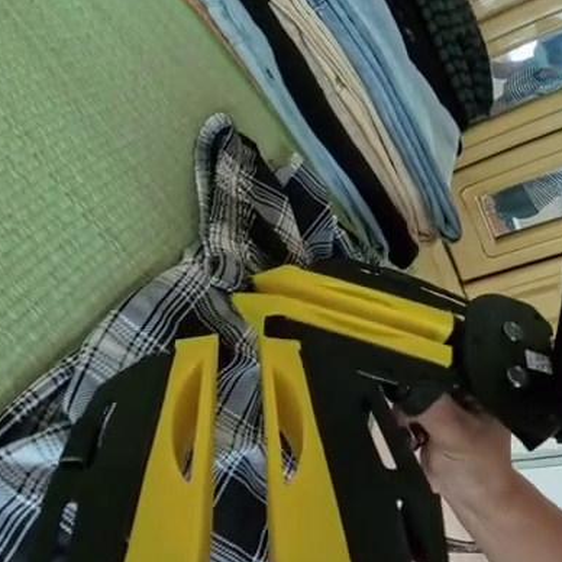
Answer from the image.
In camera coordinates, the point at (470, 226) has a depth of one thousand four hundred thirty-one millimetres.
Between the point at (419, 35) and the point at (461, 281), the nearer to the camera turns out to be the point at (419, 35).
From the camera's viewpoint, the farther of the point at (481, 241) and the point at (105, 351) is the point at (481, 241).
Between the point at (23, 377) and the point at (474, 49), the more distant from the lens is the point at (474, 49).
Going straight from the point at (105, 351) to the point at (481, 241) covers one thousand four hundred ninety-eight millimetres.
